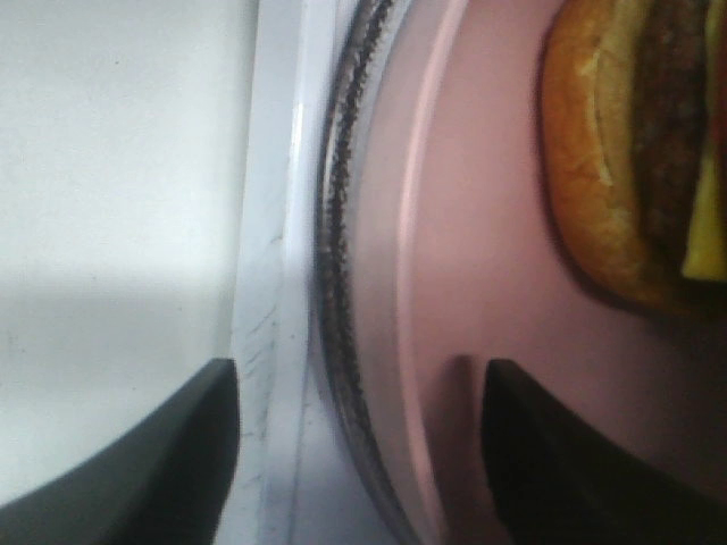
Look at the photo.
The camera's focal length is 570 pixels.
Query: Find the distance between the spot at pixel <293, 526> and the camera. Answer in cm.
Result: 13.6 cm
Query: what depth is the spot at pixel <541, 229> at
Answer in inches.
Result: 6.6 in
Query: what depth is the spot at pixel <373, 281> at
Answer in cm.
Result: 10.6 cm
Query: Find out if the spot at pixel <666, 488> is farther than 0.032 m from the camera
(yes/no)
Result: yes
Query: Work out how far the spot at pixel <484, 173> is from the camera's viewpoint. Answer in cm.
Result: 15.5 cm
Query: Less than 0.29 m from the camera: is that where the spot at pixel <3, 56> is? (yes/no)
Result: yes
